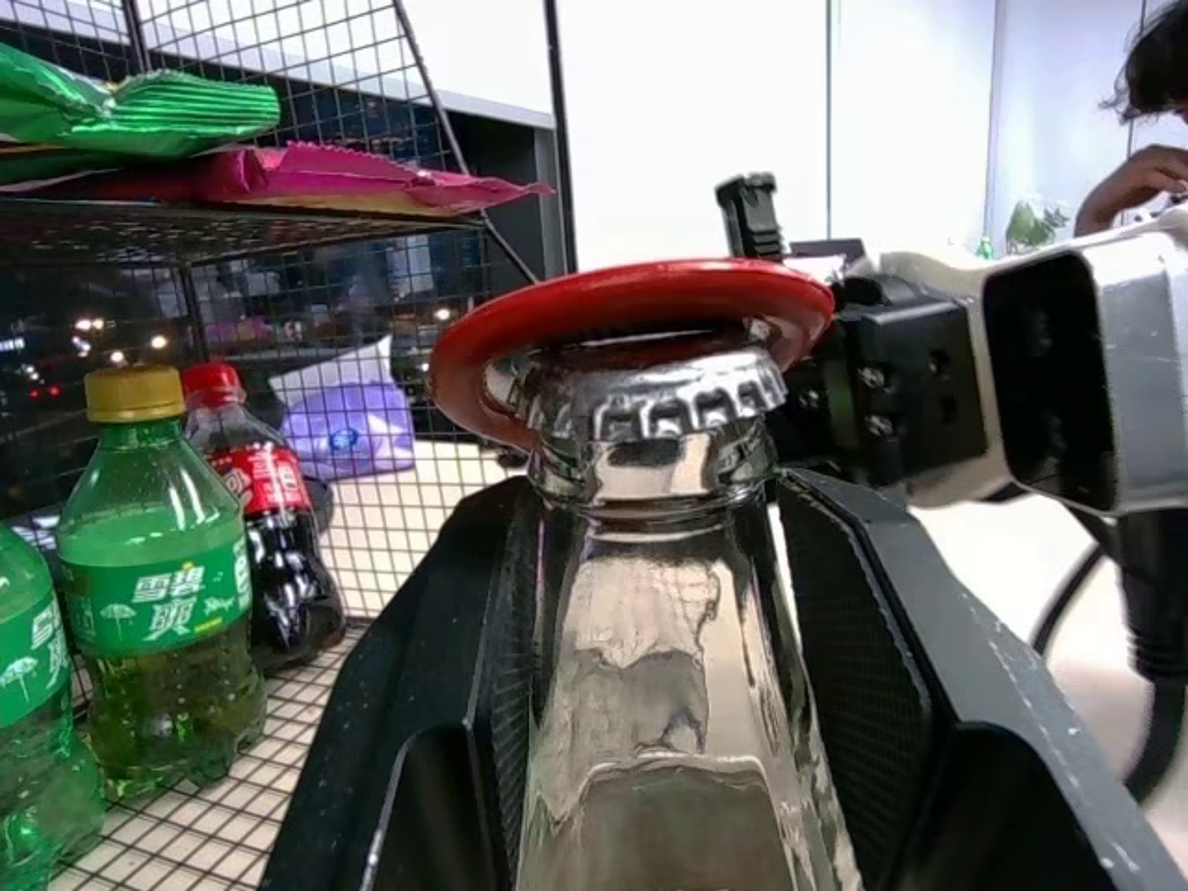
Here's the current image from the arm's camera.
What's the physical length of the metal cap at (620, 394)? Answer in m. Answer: 0.030
